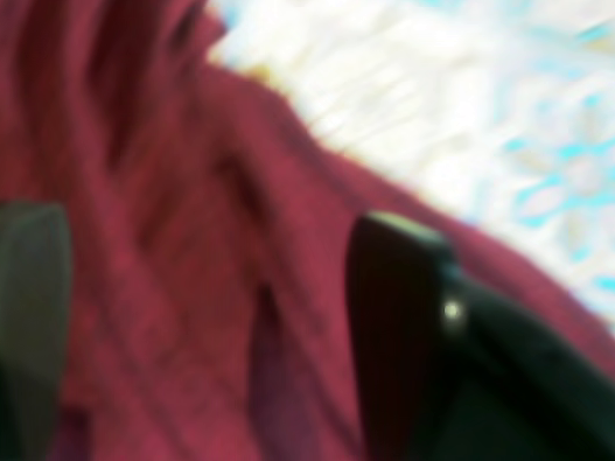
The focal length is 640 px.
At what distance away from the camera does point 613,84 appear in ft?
0.847

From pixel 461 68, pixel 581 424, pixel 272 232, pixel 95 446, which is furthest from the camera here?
pixel 461 68

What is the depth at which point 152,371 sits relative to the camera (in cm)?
17.3

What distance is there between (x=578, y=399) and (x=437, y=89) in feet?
0.573

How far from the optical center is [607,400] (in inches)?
2.78

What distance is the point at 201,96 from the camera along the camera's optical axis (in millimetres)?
193

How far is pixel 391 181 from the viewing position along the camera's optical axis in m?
0.218

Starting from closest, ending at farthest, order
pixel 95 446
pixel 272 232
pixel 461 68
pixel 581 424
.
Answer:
pixel 581 424 → pixel 95 446 → pixel 272 232 → pixel 461 68

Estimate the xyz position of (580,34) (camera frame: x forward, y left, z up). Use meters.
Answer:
(0.257, -0.095, 0.070)

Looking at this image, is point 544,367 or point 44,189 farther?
point 44,189

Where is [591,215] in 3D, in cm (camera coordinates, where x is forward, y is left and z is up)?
(24.4, -9.6, 0.4)

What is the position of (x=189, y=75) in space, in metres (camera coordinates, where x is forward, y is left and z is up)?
(0.193, 0.036, 0.046)

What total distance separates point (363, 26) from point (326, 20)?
0.044ft

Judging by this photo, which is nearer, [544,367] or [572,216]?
[544,367]

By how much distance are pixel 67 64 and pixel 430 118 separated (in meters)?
0.120

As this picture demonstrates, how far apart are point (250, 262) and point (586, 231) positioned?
0.124 meters

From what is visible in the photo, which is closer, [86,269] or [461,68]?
[86,269]

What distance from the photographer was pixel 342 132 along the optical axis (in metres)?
0.215

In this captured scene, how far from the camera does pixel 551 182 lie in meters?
0.241

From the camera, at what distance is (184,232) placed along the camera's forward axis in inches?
7.29

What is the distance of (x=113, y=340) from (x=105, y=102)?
0.228ft

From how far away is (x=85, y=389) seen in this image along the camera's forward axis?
0.166m

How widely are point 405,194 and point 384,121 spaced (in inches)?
0.99
